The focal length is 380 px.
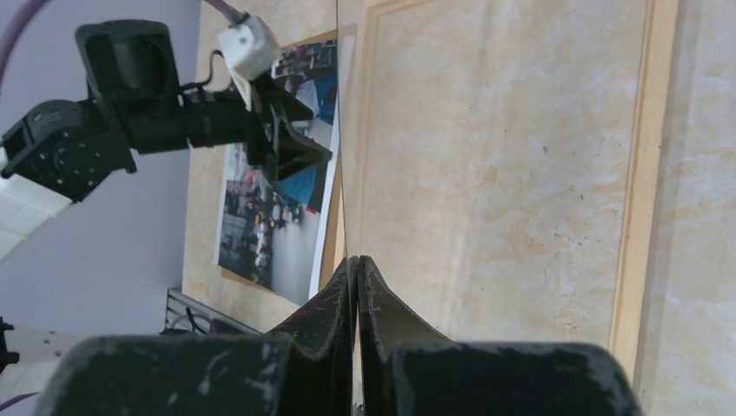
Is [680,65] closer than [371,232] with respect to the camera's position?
Yes

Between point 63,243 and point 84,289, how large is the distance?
0.100 m

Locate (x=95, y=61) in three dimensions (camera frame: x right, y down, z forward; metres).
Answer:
(-0.226, -0.124, 0.307)

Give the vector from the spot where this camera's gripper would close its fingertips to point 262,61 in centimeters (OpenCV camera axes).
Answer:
(-9.6, -16.1, 20.3)

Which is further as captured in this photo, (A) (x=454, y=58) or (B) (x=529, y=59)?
(A) (x=454, y=58)

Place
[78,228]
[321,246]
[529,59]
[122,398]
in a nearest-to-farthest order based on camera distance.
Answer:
[122,398] < [529,59] < [321,246] < [78,228]

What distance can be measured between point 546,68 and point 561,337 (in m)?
0.256

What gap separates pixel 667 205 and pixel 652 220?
0.015m

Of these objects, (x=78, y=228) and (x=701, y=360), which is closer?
(x=701, y=360)

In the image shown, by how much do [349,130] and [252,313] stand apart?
14.39 inches

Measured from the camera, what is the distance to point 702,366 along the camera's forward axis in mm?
283

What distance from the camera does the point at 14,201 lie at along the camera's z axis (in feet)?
1.041

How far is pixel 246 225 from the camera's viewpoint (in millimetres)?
668

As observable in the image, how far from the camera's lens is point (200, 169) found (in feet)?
2.581

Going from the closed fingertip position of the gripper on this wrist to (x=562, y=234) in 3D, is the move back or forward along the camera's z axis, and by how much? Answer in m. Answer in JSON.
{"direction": "forward", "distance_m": 0.198}

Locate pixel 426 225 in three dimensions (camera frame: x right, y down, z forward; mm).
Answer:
(68, 18, 440)

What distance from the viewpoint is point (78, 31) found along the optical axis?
0.300 metres

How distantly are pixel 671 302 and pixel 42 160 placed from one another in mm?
533

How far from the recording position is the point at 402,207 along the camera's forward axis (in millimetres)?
462

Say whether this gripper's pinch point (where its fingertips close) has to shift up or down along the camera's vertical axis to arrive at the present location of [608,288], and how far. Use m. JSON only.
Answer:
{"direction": "down", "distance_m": 0.047}

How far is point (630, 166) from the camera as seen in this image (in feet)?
1.035

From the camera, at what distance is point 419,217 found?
44.6cm

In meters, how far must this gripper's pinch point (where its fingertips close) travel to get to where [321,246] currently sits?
0.402

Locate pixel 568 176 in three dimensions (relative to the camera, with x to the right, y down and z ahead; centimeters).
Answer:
(18.6, -3.2, 34.6)

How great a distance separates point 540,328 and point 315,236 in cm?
32.0

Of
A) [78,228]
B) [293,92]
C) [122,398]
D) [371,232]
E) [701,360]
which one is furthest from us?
[78,228]

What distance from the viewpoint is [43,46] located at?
0.663m
